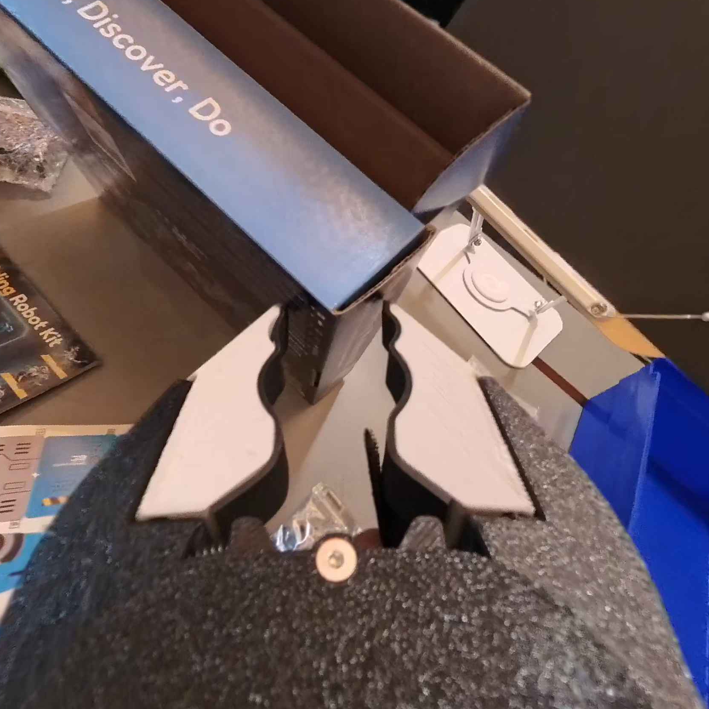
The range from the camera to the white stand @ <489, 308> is 48.3 cm.
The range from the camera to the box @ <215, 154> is 12.7 cm.
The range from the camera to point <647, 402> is 34.9 cm.
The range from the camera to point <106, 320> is 29.4 cm.
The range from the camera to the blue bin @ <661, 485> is 43.7 cm.
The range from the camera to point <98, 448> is 24.0 cm.
